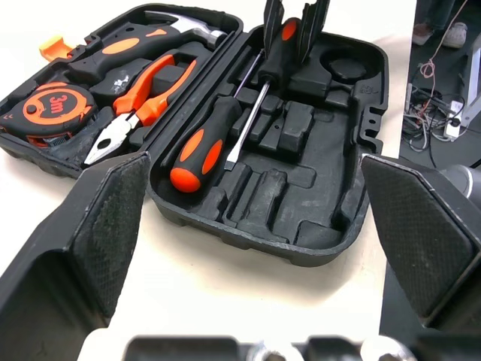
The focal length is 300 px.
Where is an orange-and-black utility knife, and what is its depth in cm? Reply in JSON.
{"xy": [57, 109], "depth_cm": 22.9}
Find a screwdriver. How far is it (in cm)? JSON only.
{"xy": [278, 68], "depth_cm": 25.8}
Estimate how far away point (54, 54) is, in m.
0.29
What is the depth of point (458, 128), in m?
1.34
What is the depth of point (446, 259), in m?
0.06
